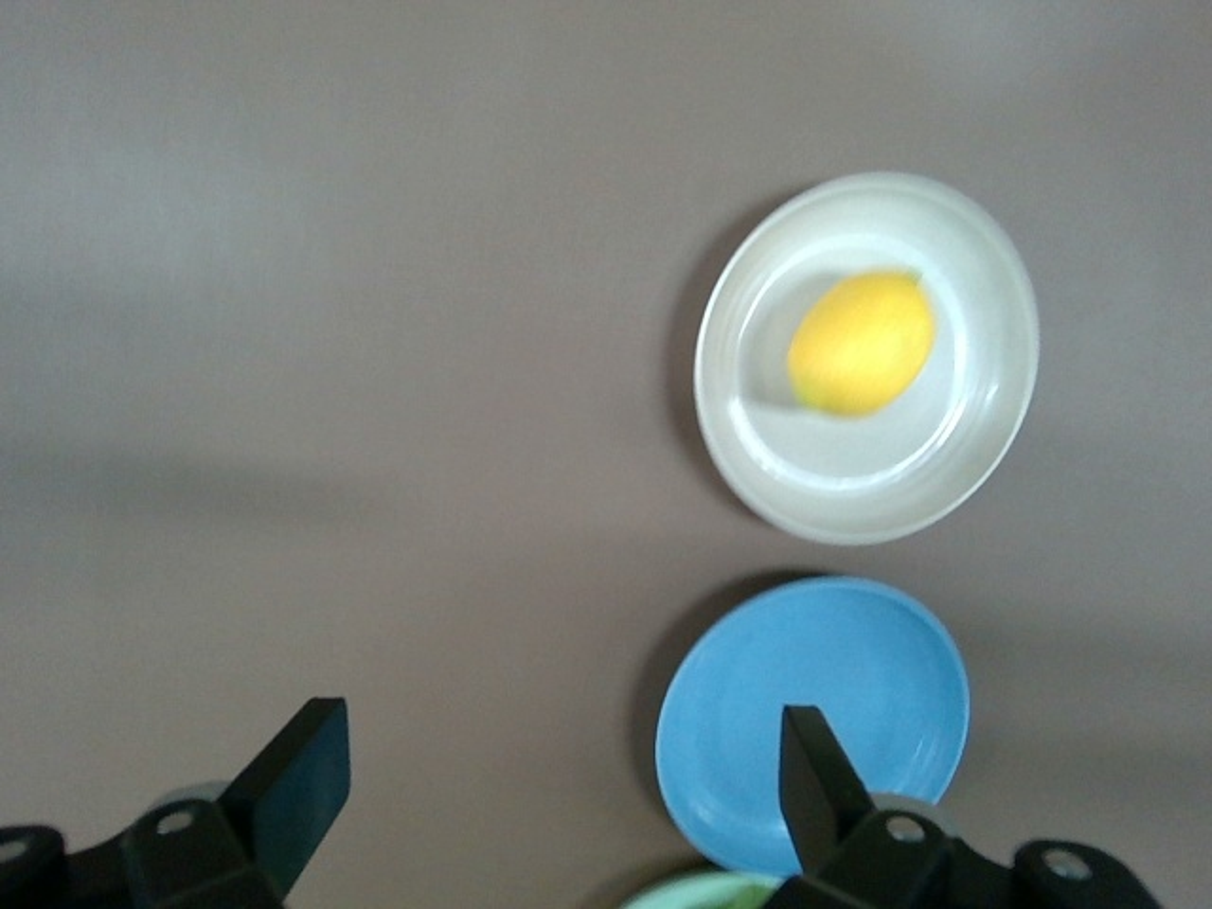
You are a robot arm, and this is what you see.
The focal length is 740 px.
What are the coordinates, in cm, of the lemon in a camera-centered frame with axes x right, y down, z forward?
12.1, -5.7, 35.8
